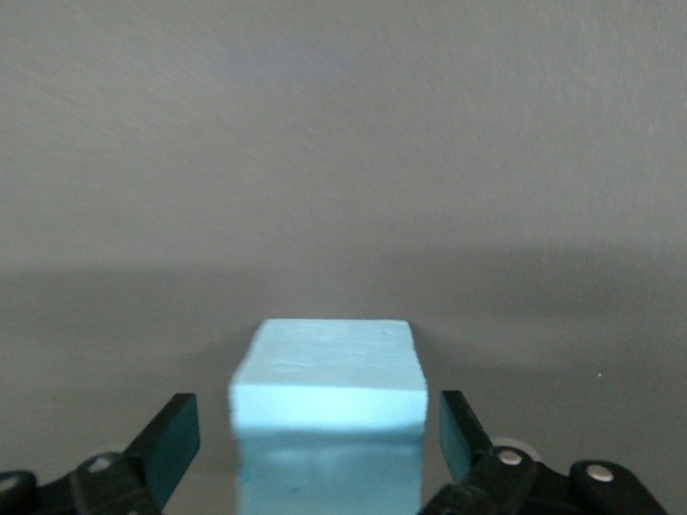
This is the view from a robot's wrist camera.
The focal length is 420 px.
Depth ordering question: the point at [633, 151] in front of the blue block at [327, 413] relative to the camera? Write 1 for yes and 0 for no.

0

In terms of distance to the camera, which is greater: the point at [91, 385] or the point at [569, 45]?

point at [91, 385]

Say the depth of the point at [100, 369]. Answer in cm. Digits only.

18.2

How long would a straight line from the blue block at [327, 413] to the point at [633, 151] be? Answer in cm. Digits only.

15.4

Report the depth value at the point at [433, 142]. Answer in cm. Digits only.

16.4

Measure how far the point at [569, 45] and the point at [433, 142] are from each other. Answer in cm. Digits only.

6.1

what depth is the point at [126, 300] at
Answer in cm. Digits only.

17.6

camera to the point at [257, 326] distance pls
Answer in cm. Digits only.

18.0

